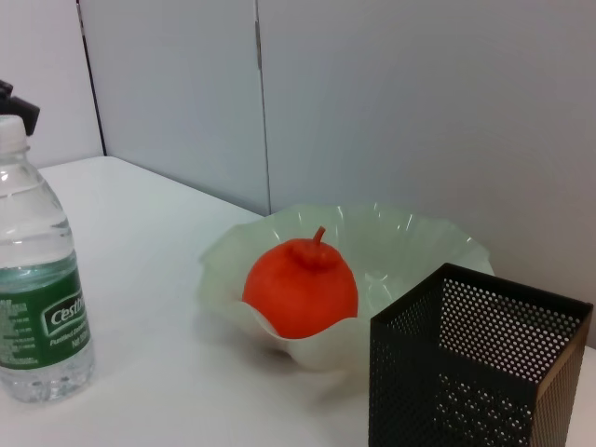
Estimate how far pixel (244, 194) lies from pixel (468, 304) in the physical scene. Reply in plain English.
The vector from pixel (468, 304) to pixel (244, 194) has a length of 0.437 m.
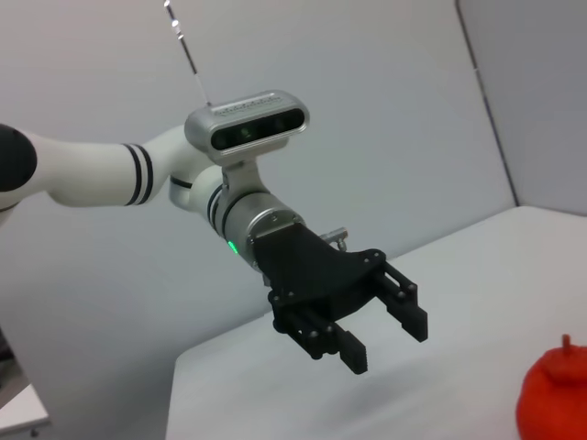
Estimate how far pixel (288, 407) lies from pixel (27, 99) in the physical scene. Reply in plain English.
The vector from pixel (27, 99) to pixel (288, 407) has a length of 0.526 m.
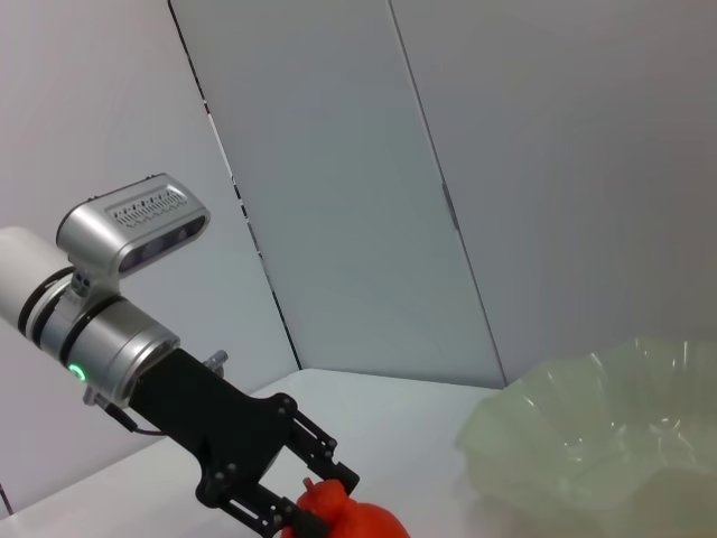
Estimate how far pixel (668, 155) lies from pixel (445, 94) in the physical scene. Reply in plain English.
The vector from pixel (445, 94) to pixel (668, 155) has a length of 0.208 m.
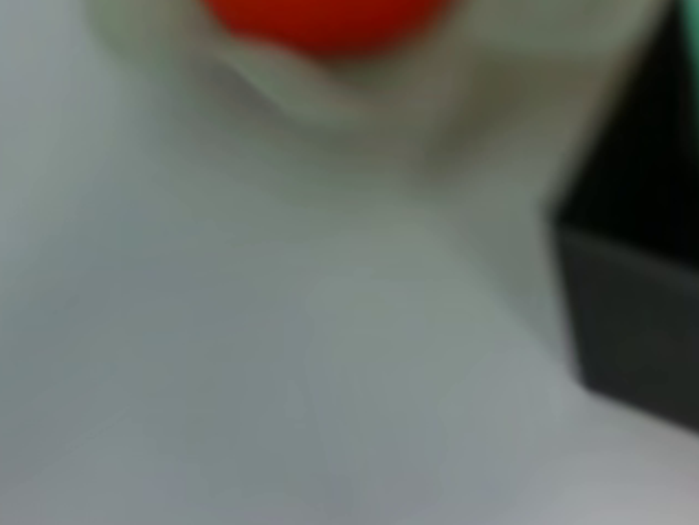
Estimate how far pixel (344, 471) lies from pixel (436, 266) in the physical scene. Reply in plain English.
The vector from pixel (436, 266) to pixel (344, 471) has a length of 0.063 m.
